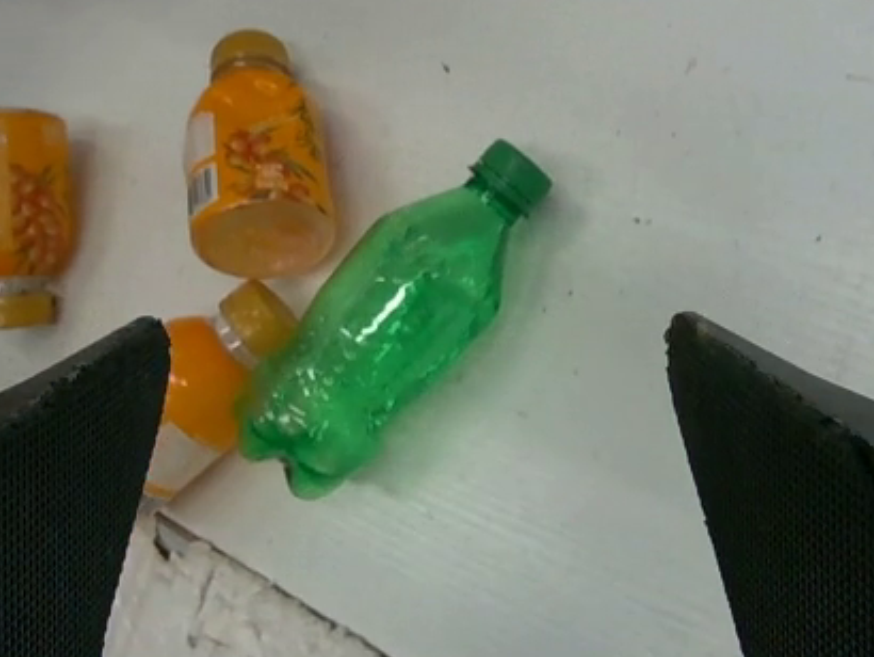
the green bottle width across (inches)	2
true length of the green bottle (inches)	6
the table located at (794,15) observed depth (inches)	13
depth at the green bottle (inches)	13
